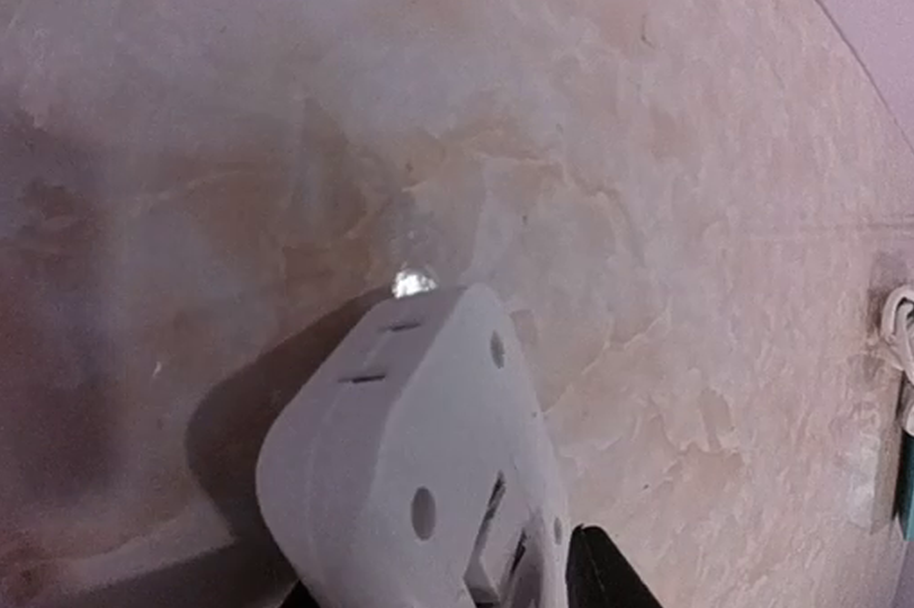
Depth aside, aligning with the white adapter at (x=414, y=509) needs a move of 0.6 centimetres left and 3.2 centimetres up.
